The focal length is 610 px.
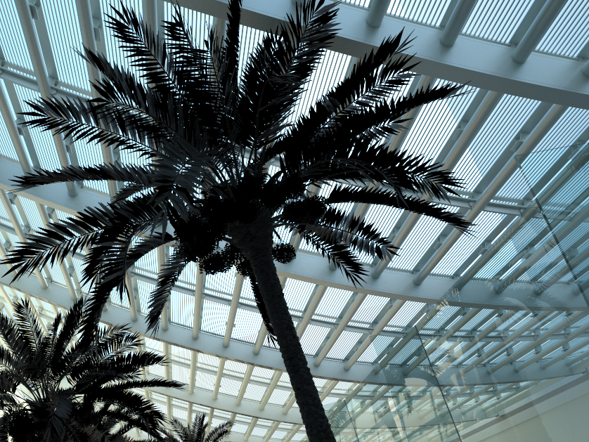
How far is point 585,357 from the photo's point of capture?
3.98 metres

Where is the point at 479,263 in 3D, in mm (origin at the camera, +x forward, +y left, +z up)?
(4992, -1481, -347)

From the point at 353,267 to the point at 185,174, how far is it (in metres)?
4.03

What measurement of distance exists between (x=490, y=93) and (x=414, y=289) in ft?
18.3

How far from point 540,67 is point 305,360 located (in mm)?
4954

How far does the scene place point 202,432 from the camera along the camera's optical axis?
2278cm

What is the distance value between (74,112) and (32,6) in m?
3.91

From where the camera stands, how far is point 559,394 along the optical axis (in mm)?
4245

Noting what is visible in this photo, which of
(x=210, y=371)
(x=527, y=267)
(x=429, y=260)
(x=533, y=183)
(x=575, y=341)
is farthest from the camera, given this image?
(x=210, y=371)

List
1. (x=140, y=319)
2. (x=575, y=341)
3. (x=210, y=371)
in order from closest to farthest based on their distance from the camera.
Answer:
(x=575, y=341) → (x=140, y=319) → (x=210, y=371)

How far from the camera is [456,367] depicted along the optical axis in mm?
5514

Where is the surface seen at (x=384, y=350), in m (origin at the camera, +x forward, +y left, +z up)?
(5.97, -0.90, -1.27)

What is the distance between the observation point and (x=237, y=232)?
22.8 feet

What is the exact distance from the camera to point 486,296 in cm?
494

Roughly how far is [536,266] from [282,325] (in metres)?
2.92

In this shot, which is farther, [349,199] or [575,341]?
[349,199]

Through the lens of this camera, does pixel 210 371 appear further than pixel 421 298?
Yes

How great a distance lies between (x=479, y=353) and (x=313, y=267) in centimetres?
827

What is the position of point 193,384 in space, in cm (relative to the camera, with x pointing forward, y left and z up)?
(2230, 380, -606)

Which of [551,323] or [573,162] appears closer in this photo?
[573,162]

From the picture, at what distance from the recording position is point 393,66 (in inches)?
290

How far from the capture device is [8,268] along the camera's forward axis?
58.7 ft

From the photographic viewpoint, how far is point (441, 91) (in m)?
6.24
